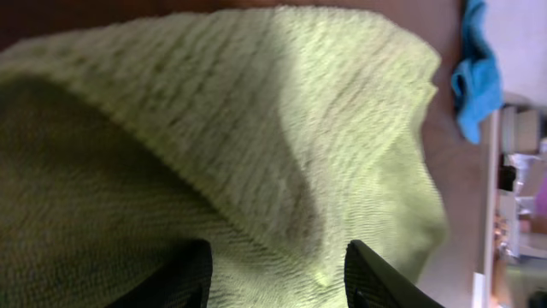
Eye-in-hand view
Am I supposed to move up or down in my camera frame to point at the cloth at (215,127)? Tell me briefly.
In the picture, up.

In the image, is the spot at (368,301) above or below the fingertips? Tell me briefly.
The spot at (368,301) appears below the fingertips in the image.

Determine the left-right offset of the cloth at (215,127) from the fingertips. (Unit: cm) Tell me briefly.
Maybe 1.9 centimeters left.

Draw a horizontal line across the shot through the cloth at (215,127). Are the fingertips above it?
No.

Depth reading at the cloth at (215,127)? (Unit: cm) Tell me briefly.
About 9.5 centimeters.

